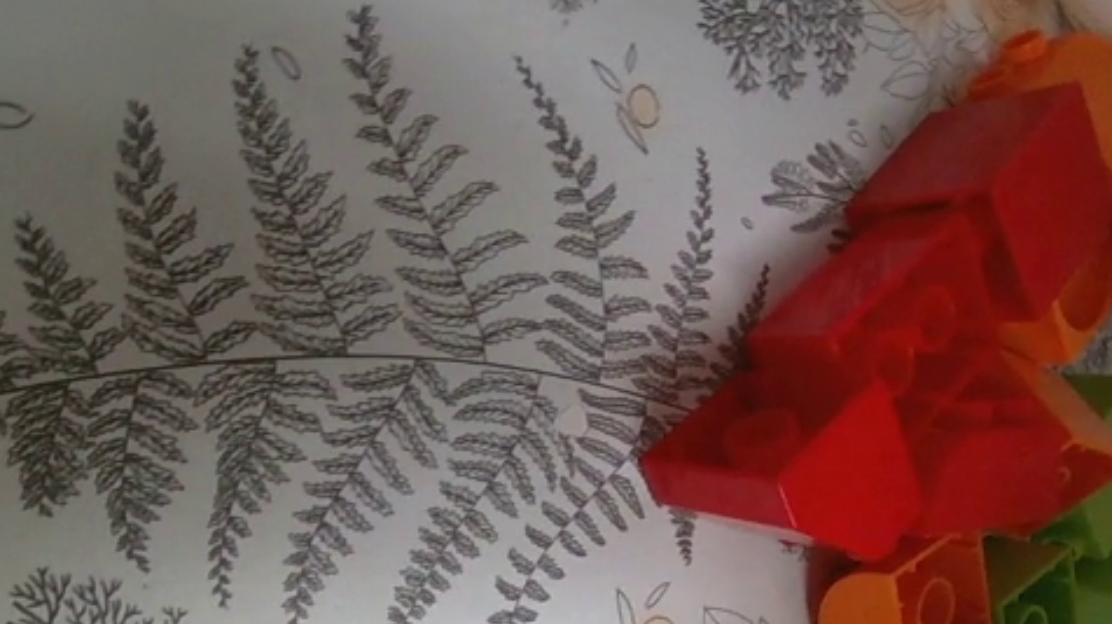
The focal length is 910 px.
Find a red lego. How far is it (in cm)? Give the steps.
Pixel: (1010, 160)
Edge pixels: (925, 122), (1085, 262)
Size in the image = sqrt((1085 - 925)**2 + (262 - 122)**2) = 213 px
Physical size ~ 4.4 cm
Distance from the camera = focal length * physical size / size in the image = 910 * 4.4 / 213 = 18.8 cm
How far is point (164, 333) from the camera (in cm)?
12.3
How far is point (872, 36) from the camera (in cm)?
19.4
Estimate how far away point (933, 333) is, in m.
0.179
